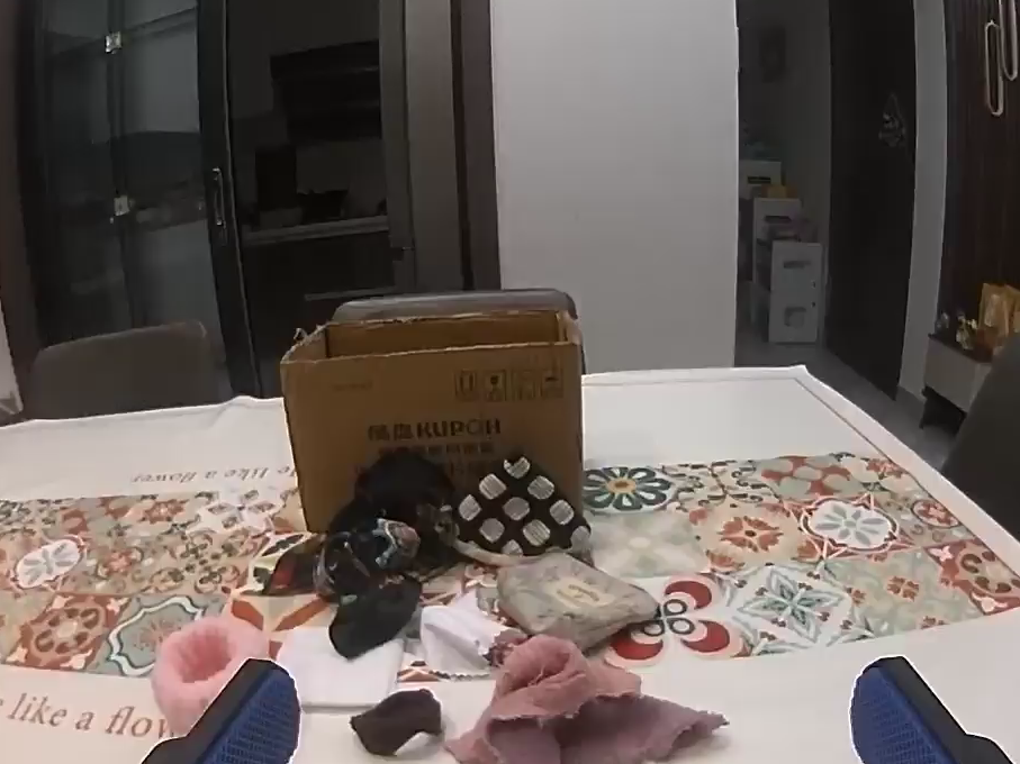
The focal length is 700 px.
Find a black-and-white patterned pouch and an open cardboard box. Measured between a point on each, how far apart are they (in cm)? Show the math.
Black-and-white patterned pouch: at (522, 515), depth ≈ 51.2 cm
Open cardboard box: at (434, 409), depth ≈ 51.6 cm
Difference across the image ≈ 10.4 cm
Depth difference = 51.6 - 51.2 = 0.4 cm
Distance = √(difference across the image² + depth difference²) = √(10.4² + 0.4²) = 10.4 cm
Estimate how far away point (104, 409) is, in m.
0.913
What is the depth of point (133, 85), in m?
1.445
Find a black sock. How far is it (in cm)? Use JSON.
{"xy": [370, 616], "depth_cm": 42.4}
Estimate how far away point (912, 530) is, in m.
0.540
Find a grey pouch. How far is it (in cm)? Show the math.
Location: (574, 602)
Opposite edges: (497, 576), (634, 625)
Span in the image = √((634 - 497)² + (625 - 576)²) = 145 px
True span ≈ 9.6 cm
Distance from the camera = focal length · true span / span in the image = 700 · 9.6 / 145 = 46.3 cm
